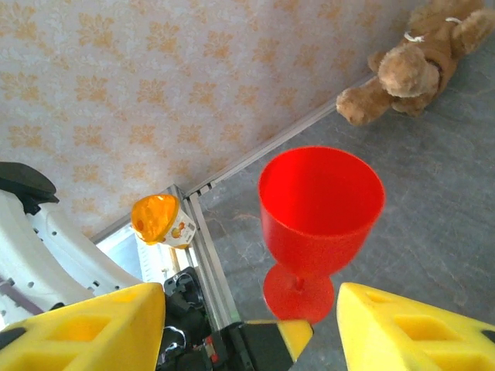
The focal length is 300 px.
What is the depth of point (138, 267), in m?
0.64
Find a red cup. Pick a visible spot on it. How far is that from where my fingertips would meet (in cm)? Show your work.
Where the fingertips would meet: at (251, 296), depth ≈ 9.3 cm
Red cup: at (322, 196), depth ≈ 24.2 cm
Forward = object depth − fingertip depth = 24.2 − 9.3 = 14.9 cm
Right of the fingertips ≈ 5.7 cm
Down from the fingertips ≈ -2.4 cm
Straight-line distance = √(forward² + right² + down²) = √(14.9² + 5.7² + (-2.4)²) = 16.1 cm
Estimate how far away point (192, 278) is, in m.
0.55
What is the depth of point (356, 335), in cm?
7.8
